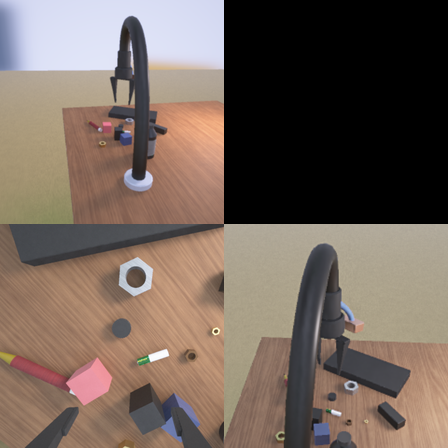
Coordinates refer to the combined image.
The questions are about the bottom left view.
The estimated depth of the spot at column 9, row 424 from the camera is 0.293 m.
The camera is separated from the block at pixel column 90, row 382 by 0.218 m.
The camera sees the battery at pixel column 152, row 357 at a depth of 0.228 m.
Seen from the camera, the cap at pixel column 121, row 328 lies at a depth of 0.223 m.
